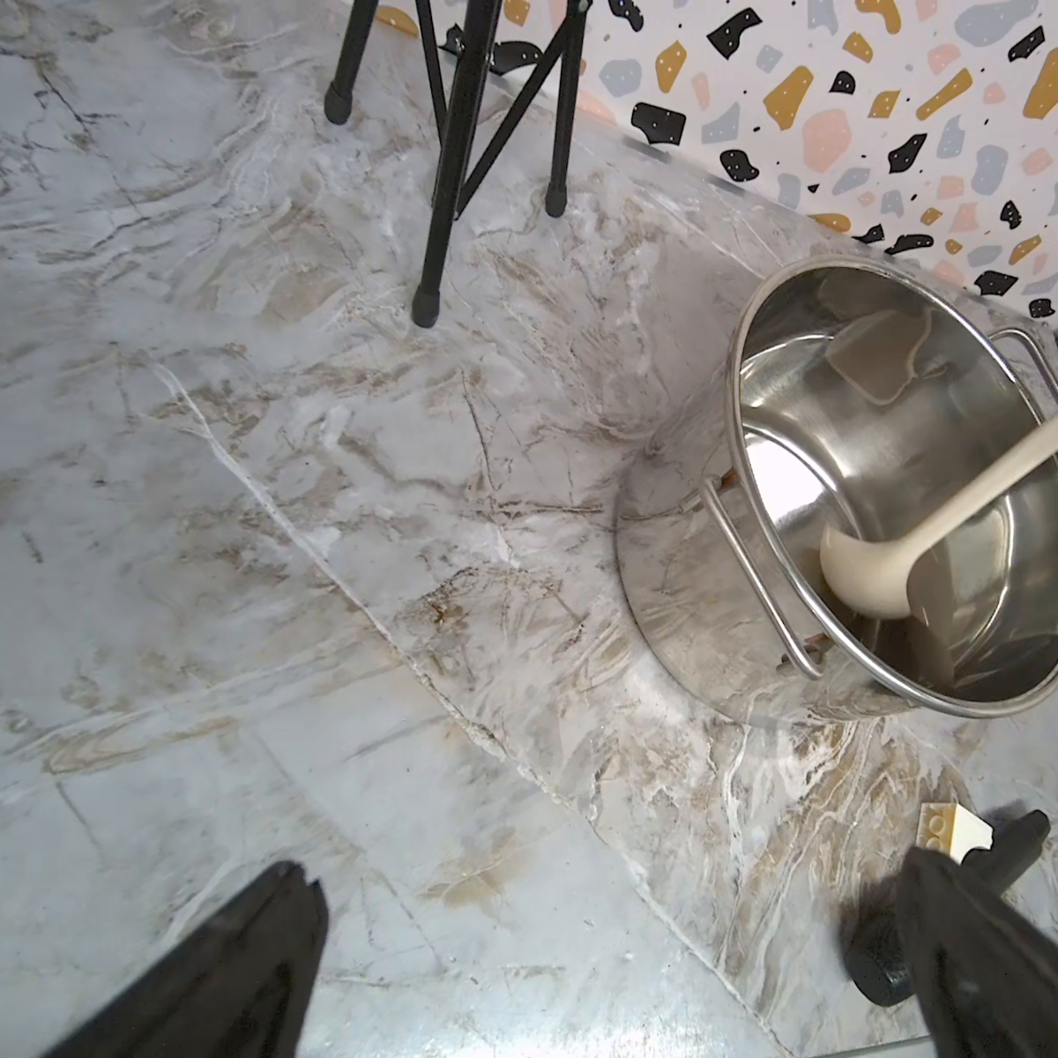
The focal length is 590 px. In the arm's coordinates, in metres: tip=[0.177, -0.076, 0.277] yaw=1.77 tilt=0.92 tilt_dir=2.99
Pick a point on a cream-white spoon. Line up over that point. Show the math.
Cream-white spoon: at (870, 571)
Spot straight below the gripper: (411, 828)
Gap right in the image ~ 0.284 m
Gap up in the image ~ 0.154 m
Image right, in the arm's axes = (cos(yaw), sin(yaw)) = (cos(1.77), sin(1.77)) = (-0.198, 0.980)
Image up, in the arm's axes = (-sin(yaw), cos(yaw)) = (-0.980, -0.198)
Move = gap right * image right + gap up * image up = 0.284 * (-0.198, 0.980) + 0.154 * (-0.980, -0.198) = (-0.207, 0.248) m
New position = tip + move = (0.177, -0.076) + (-0.207, 0.248) = (-0.030, 0.172) m
Length of the move = sqrt((-0.207)**2 + 0.248**2) = 0.323 m
Already lined up (within 0.02 m)? 0.323 >= 0.02, so no
